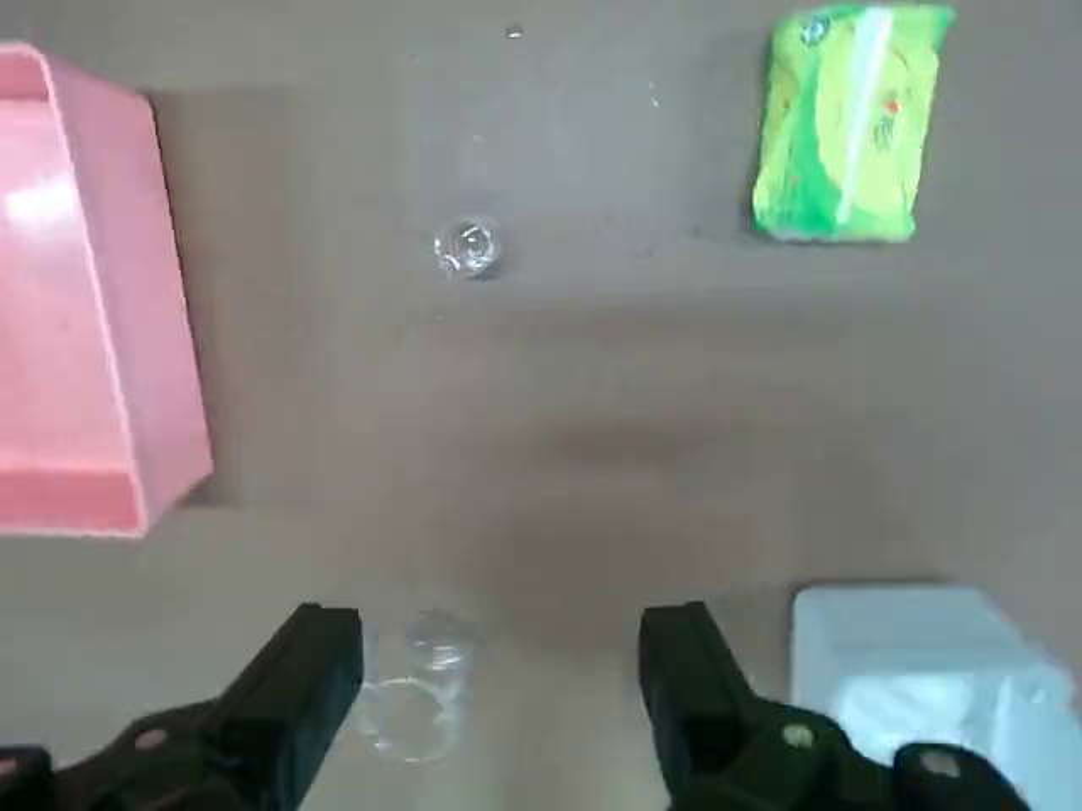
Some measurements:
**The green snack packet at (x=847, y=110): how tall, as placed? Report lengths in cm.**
7.1

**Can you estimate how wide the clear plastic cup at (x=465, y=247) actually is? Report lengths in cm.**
5.1

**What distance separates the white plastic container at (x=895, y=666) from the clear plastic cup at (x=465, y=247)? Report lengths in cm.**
41.4

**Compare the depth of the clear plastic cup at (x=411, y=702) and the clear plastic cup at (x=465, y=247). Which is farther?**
clear plastic cup at (x=411, y=702)

